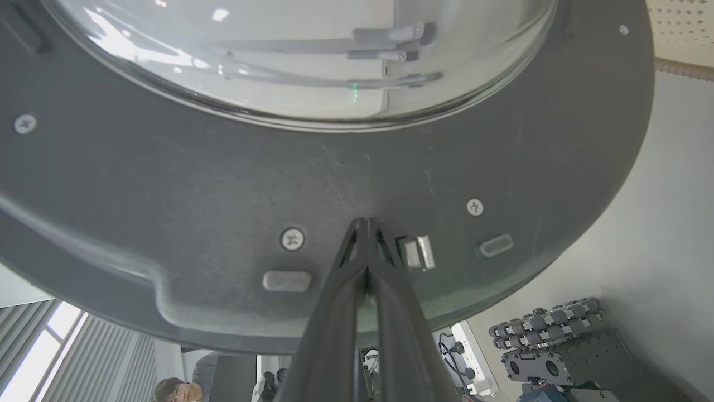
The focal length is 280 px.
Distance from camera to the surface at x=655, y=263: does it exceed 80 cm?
no
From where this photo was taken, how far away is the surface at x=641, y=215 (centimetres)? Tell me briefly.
Looking through the camera, the surface at x=641, y=215 is about 38.7 cm away.
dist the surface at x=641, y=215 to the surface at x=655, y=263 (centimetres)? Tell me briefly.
From the surface at x=641, y=215 to the surface at x=655, y=263 it is 7.0 cm.
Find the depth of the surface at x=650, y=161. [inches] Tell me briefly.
From where the picture was taken, the surface at x=650, y=161 is about 14.6 in away.
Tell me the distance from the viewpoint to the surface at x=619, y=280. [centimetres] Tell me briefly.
Looking through the camera, the surface at x=619, y=280 is about 42.1 cm away.
